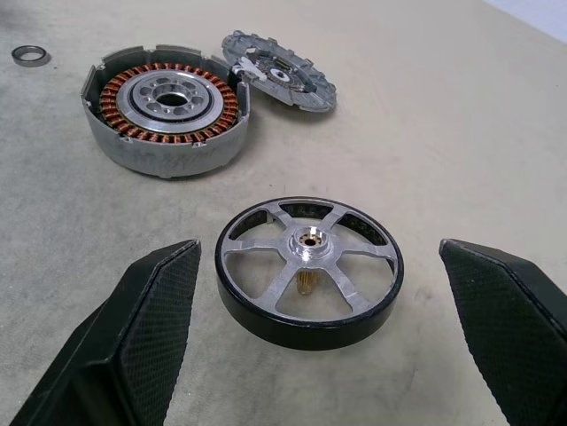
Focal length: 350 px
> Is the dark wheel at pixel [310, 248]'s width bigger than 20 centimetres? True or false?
false
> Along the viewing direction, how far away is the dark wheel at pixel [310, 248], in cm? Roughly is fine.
approx. 15 centimetres
